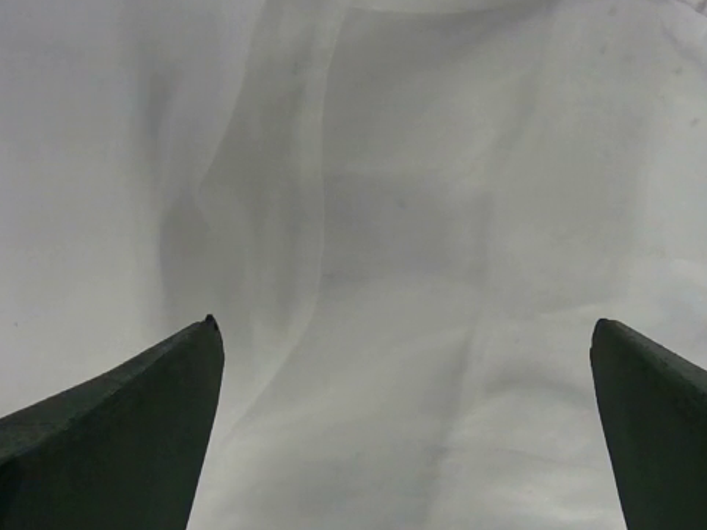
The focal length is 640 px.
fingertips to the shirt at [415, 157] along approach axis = 0.077m
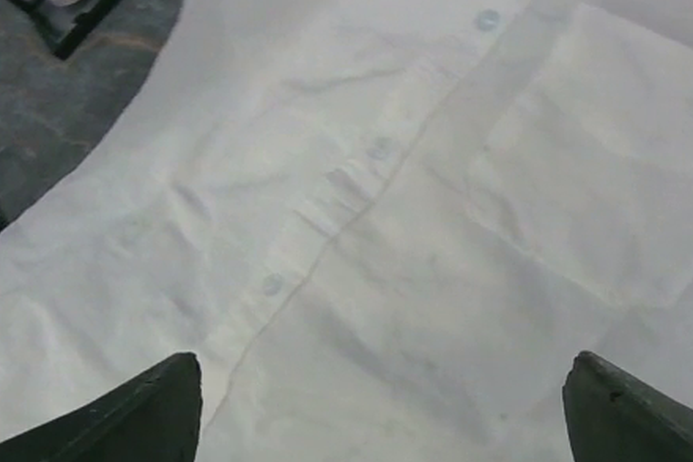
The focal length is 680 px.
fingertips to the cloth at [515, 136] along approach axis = 0.172m
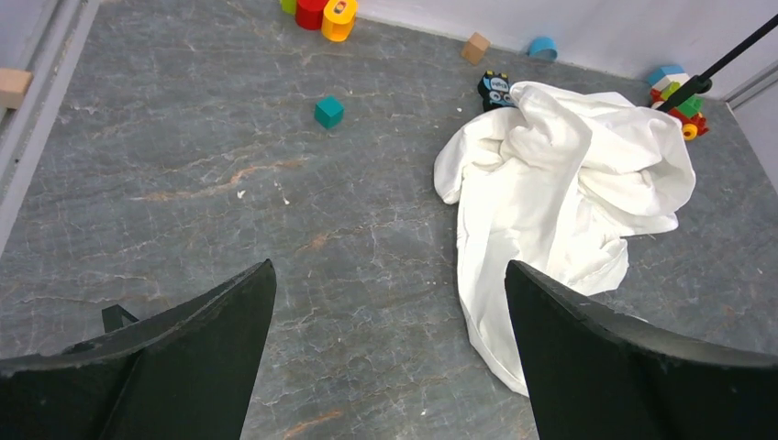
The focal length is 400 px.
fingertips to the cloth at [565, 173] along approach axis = 0.252m
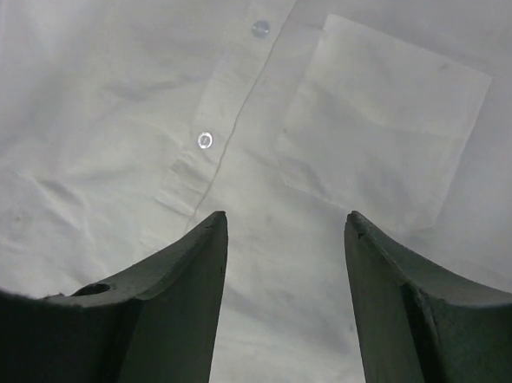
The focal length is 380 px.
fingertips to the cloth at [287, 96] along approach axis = 0.117m
